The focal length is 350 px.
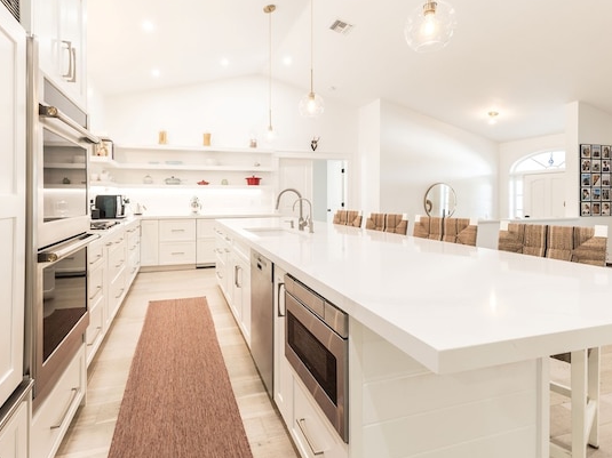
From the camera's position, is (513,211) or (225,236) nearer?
(225,236)

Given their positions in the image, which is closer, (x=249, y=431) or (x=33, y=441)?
(x=33, y=441)

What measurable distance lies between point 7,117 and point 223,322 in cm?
250

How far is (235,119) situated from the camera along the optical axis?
21.8ft

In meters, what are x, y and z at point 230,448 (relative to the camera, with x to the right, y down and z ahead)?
(-0.34, 0.97, 1.54)

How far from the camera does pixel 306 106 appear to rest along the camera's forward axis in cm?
375

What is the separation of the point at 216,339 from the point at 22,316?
1.81 metres

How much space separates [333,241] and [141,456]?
1.42m

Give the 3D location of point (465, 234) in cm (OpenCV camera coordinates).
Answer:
(110, 4, 252)

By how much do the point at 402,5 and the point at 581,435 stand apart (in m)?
4.60

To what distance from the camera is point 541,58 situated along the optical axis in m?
4.78

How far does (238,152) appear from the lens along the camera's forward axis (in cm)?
662

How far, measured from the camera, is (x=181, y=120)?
6.31 meters

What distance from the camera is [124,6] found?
11.7 ft

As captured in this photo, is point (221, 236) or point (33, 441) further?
point (221, 236)

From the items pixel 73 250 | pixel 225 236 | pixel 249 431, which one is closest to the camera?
pixel 73 250

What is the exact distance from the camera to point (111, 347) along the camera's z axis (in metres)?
2.59

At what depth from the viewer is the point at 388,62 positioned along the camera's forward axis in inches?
217

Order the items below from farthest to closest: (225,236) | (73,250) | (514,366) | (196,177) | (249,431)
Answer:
(196,177), (225,236), (249,431), (73,250), (514,366)

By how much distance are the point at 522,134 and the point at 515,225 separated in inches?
256

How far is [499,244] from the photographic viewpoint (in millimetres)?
1993

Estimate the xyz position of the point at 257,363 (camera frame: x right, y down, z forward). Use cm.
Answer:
(-29, 82, 212)

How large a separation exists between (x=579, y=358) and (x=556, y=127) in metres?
6.97
